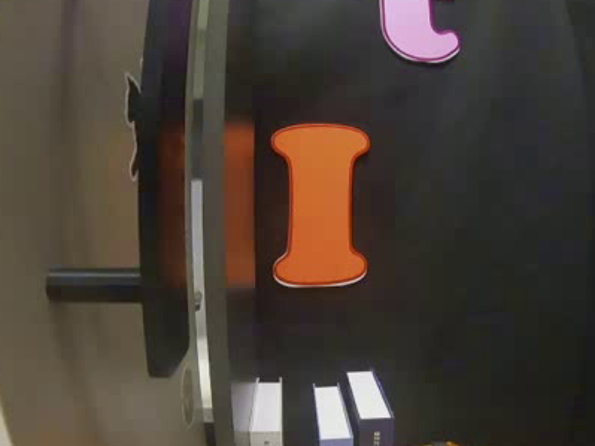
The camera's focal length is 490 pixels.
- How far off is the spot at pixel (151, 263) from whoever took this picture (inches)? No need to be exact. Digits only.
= 4
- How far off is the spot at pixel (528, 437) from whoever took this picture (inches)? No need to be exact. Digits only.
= 31
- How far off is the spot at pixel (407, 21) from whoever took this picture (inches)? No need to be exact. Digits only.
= 31
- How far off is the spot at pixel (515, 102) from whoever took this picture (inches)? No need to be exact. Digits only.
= 31
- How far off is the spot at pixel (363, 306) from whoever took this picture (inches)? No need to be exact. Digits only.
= 31
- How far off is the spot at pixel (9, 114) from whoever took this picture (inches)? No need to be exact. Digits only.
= 4
